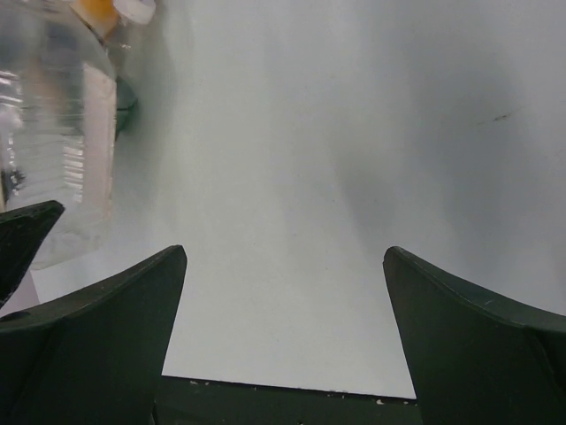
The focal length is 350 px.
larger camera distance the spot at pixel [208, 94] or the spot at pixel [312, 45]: the spot at pixel [208, 94]
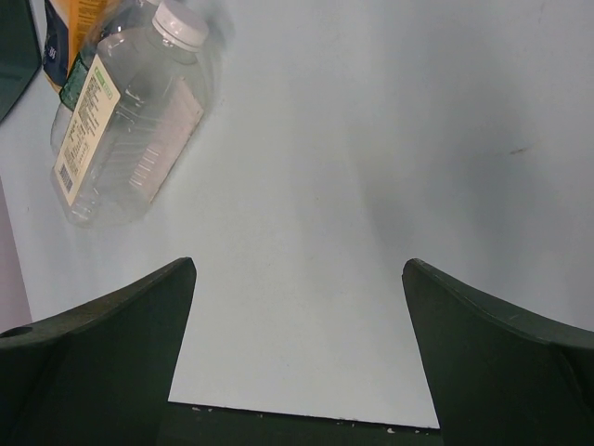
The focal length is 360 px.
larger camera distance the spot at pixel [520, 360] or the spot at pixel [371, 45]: the spot at pixel [371, 45]
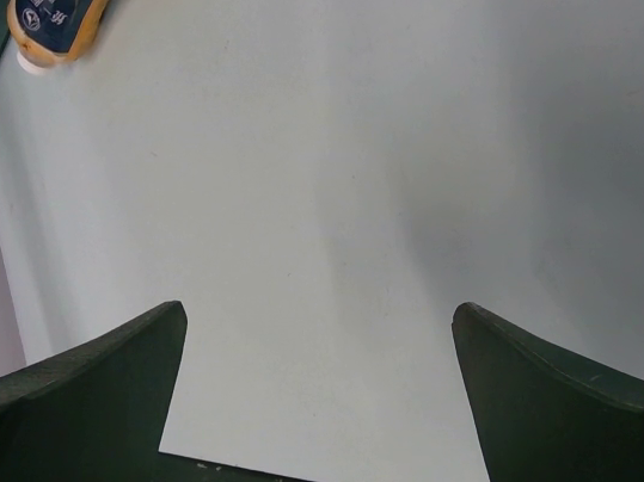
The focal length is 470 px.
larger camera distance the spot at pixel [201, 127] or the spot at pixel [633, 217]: the spot at pixel [201, 127]
